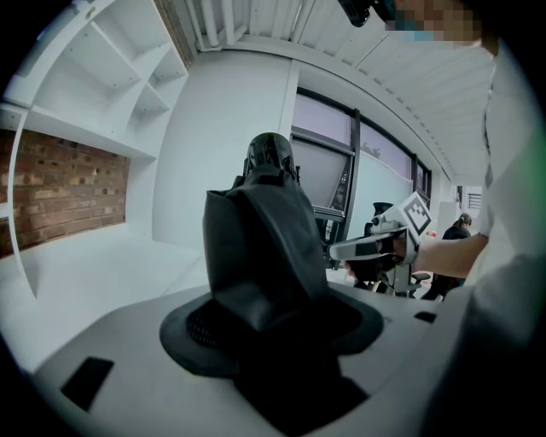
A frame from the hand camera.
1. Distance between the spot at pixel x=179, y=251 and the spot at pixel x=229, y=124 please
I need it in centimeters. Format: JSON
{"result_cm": 104.0}
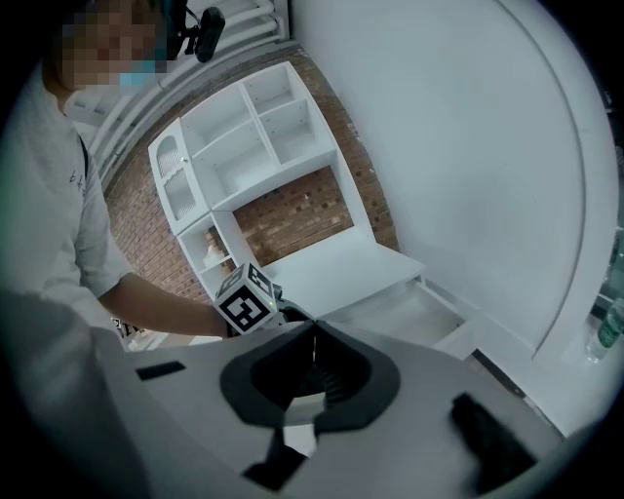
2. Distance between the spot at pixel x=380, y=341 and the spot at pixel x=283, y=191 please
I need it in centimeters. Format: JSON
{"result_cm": 101.6}
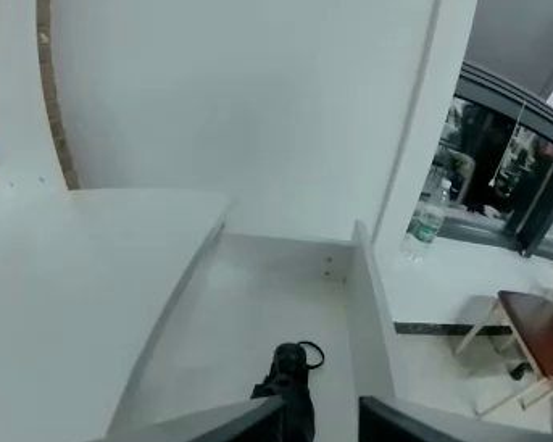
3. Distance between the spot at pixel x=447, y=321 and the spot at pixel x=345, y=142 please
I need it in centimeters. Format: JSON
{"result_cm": 97.4}
